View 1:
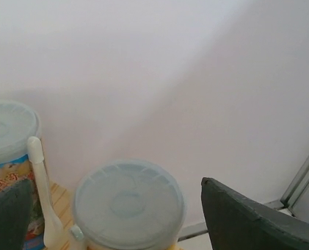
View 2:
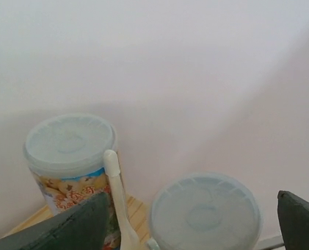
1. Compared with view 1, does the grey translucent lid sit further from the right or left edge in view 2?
left
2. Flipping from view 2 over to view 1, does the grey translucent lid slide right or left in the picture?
left
